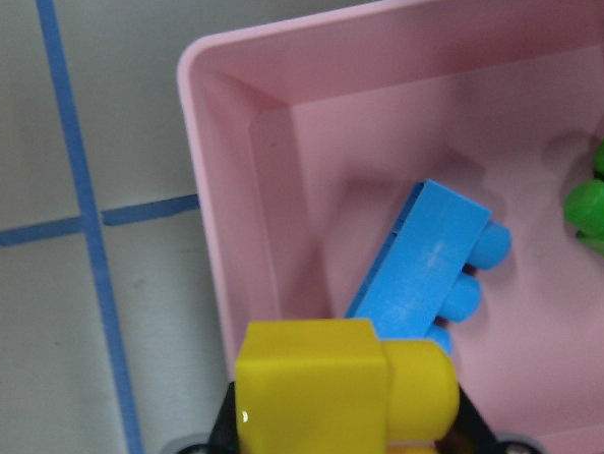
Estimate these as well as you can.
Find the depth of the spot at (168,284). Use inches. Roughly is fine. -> About 11 in.
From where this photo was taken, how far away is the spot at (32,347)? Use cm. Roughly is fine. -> About 30 cm.
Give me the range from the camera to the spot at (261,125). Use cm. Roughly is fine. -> About 27 cm.
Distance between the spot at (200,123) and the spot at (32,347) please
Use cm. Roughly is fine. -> About 20 cm.
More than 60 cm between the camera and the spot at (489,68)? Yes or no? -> No.
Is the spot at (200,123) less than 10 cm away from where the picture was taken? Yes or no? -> No.
